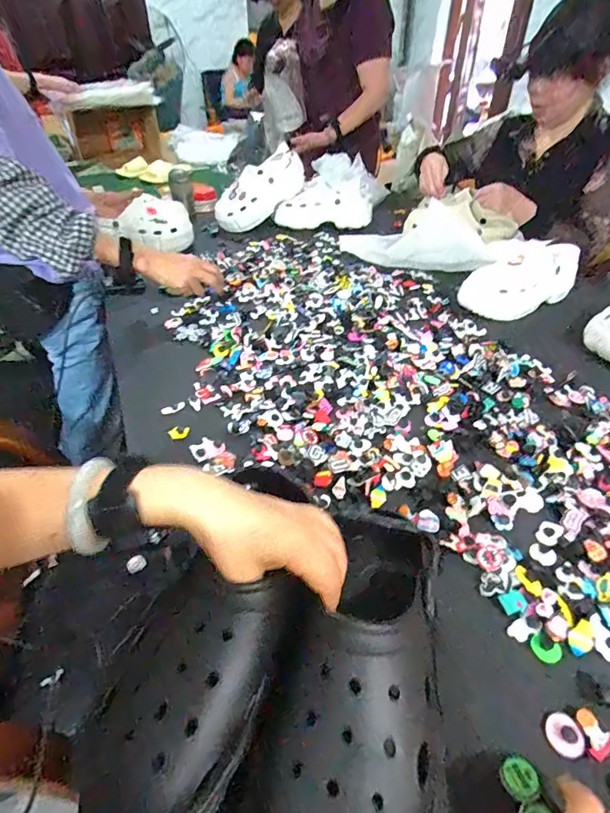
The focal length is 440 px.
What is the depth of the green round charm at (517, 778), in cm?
31.0
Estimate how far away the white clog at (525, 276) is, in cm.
83.5
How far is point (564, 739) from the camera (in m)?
0.329
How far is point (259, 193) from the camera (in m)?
1.131
